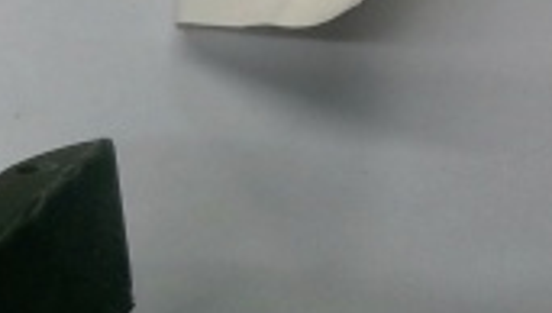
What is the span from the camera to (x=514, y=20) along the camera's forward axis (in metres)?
0.117

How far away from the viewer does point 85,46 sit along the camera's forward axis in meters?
0.135

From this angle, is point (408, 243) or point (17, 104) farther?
point (17, 104)

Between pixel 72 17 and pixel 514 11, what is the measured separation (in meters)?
0.082

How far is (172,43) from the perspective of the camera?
0.430 feet

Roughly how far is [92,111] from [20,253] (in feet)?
0.200

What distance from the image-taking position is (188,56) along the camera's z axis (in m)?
0.129

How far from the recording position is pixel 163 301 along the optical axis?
0.362 ft

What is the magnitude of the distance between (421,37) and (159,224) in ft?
0.175

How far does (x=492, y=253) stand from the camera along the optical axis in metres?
0.101

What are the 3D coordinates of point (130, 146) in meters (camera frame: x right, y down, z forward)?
(-0.023, -0.002, 0.123)

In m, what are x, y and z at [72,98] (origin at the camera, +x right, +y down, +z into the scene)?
(-0.035, -0.010, 0.130)

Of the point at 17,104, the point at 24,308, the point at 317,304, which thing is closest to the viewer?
the point at 24,308

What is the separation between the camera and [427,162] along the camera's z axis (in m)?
0.110

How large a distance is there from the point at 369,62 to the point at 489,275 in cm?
4.2

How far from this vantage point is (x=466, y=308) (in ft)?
0.324

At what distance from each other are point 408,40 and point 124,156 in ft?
0.170

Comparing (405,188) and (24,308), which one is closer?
(24,308)

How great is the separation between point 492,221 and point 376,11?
0.044 metres

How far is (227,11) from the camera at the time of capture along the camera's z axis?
118 millimetres

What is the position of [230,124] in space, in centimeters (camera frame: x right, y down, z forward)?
(-0.7, -0.5, 12.1)

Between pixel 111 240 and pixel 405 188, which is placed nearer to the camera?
pixel 111 240

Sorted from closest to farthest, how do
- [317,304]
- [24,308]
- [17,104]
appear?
1. [24,308]
2. [317,304]
3. [17,104]
